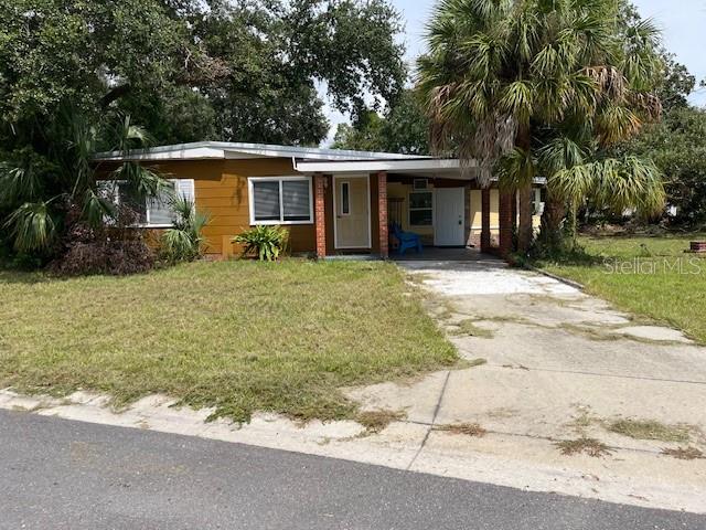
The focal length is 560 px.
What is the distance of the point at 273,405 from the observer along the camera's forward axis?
449 centimetres

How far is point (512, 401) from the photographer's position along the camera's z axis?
4.51 meters

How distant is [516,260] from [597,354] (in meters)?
7.31

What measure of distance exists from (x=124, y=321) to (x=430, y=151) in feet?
27.0

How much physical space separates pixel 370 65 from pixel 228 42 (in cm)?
462

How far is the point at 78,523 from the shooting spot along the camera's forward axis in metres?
2.95

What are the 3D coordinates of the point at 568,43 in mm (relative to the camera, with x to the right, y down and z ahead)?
(4194, -4301, 10852)

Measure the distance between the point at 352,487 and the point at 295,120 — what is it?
878 inches

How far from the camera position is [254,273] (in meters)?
11.9

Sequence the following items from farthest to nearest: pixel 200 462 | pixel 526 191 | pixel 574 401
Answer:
pixel 526 191
pixel 574 401
pixel 200 462

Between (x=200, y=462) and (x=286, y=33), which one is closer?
(x=200, y=462)

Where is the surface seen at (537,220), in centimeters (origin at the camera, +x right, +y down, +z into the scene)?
(678, -164, 2047)

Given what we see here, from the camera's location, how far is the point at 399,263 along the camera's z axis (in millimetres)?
13633

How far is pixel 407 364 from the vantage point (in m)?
5.38

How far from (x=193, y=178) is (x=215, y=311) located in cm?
771

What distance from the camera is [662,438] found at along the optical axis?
3.79 m

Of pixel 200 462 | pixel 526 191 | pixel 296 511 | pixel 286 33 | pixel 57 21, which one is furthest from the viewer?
pixel 286 33

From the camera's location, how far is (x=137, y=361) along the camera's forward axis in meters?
5.64

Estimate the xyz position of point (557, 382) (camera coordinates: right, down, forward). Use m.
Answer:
(1.80, 1.03, 4.91)

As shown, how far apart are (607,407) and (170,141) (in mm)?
21152

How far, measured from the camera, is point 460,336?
6539 millimetres

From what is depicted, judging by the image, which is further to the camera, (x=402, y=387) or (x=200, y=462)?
(x=402, y=387)

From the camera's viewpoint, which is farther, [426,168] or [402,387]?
[426,168]
